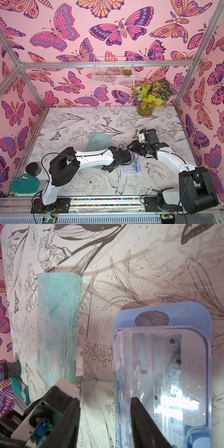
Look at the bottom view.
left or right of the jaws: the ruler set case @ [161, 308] Right.
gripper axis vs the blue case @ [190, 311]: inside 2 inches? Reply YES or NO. NO.
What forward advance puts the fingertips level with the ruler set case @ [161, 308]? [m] 0.07 metres.
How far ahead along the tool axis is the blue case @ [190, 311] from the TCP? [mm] 49 millimetres.
